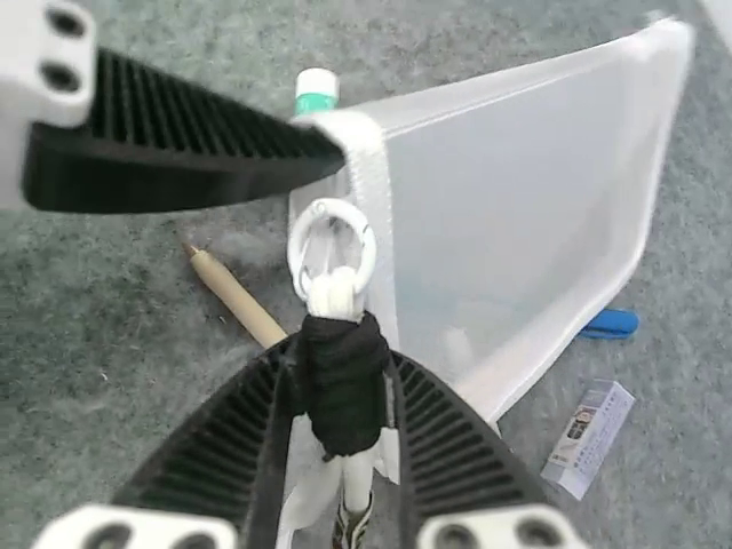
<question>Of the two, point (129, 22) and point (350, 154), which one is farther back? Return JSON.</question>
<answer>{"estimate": "point (129, 22)"}</answer>
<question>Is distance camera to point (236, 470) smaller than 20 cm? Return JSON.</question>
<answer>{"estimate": true}</answer>
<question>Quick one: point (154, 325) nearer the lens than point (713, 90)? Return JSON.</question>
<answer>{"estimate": true}</answer>
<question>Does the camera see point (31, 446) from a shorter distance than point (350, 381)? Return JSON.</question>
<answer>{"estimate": false}</answer>
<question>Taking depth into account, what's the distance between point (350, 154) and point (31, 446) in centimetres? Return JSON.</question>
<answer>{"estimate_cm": 17.3}</answer>
